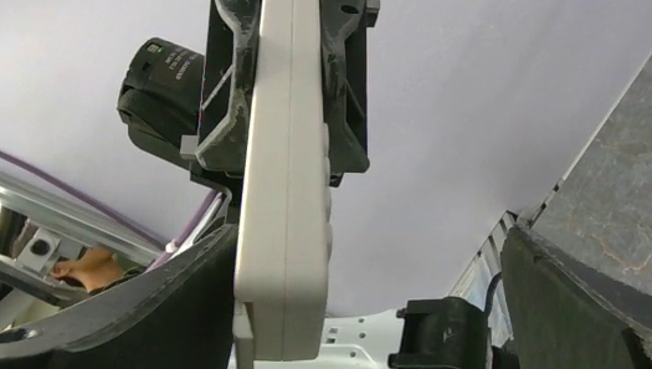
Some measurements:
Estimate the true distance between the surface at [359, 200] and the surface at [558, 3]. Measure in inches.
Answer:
Just about 14.3 inches.
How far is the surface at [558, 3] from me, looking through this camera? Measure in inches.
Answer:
Estimated at 24.4 inches.
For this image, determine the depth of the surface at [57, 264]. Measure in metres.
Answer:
Around 0.826 metres.
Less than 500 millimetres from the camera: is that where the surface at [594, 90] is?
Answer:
no
